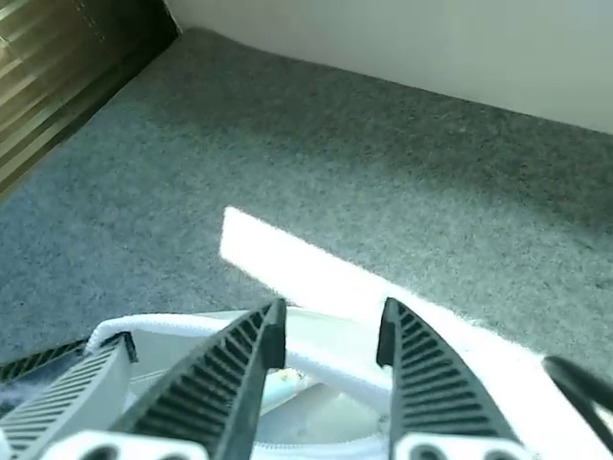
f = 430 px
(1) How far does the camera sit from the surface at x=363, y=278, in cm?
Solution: 35.8 cm
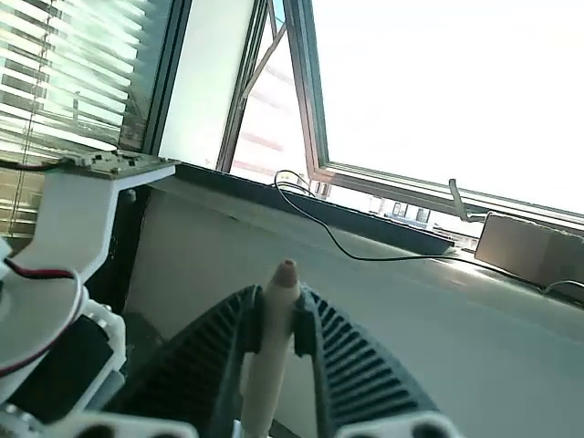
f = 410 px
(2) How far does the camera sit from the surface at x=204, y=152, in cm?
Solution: 80.8 cm
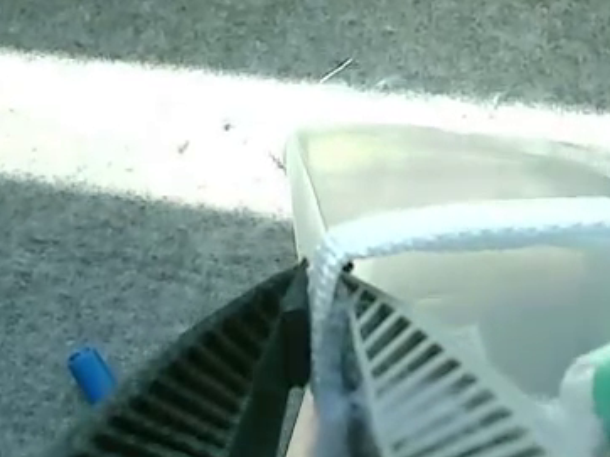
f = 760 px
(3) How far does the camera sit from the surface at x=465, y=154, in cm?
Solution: 29.6 cm
